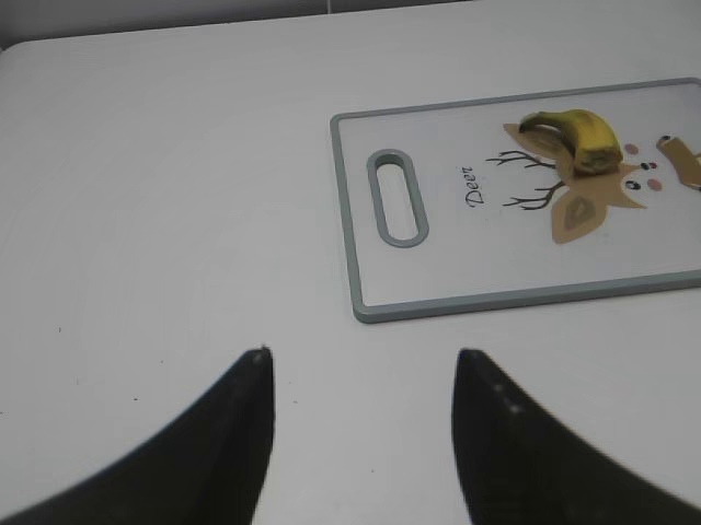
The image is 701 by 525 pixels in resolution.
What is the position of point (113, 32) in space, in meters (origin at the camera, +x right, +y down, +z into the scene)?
(-0.293, -0.259, 0.657)

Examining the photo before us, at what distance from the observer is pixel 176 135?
52.0cm

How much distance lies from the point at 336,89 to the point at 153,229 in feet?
0.77

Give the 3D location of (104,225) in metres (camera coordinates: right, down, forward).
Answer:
(-0.209, -0.016, 0.452)

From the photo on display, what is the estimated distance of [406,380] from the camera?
1.156 feet

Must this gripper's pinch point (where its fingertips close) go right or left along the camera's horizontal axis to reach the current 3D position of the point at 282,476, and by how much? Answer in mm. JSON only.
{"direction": "left", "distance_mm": 45}

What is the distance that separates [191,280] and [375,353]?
0.15 meters

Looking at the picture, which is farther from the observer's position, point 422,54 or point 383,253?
point 422,54

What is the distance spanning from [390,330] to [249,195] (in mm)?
180

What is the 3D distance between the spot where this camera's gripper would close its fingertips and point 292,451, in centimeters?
23.1

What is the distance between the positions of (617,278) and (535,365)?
9.6 centimetres

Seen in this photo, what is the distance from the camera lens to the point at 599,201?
43.5cm

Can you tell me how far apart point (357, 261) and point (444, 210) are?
0.284ft

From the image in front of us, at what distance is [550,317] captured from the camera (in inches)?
14.86

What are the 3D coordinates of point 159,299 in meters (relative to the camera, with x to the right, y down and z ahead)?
(-0.146, 0.040, 0.402)

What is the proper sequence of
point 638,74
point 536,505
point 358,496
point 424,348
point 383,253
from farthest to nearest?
point 638,74 > point 383,253 > point 424,348 > point 358,496 > point 536,505

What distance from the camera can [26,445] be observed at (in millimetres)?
339

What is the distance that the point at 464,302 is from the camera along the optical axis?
0.38 metres

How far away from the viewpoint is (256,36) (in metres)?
0.62

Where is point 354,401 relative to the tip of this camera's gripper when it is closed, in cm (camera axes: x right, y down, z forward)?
(-0.2, 6.8, 22.5)

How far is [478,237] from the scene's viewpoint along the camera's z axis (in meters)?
0.42

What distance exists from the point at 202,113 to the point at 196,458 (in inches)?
20.03

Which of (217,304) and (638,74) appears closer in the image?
(217,304)

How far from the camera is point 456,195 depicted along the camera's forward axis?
17.64 inches

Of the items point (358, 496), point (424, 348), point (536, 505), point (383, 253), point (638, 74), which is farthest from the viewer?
point (638, 74)

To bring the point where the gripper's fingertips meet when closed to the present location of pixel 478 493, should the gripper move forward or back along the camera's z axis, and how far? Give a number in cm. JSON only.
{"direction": "back", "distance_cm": 2.0}

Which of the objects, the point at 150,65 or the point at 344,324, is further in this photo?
the point at 150,65
